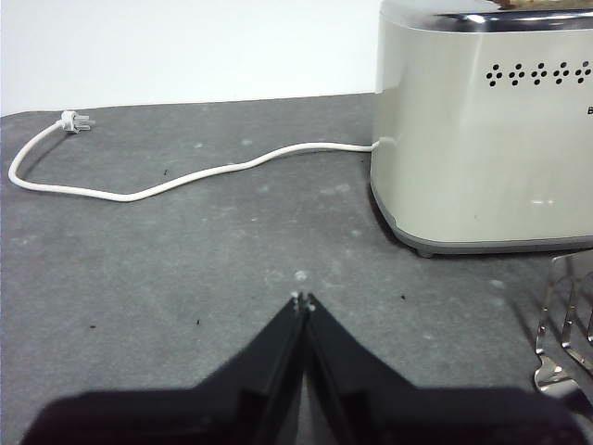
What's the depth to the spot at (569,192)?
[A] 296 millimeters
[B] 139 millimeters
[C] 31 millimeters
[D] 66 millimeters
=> A
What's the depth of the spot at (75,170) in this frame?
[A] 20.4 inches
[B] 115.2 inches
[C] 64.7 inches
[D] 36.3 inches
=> A
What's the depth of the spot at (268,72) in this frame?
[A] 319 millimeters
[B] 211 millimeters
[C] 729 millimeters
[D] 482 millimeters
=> C
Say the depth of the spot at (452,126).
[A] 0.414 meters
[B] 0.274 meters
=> B
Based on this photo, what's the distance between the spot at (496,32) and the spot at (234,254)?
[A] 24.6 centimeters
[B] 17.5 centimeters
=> A
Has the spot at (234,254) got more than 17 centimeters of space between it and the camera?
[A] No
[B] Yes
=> B
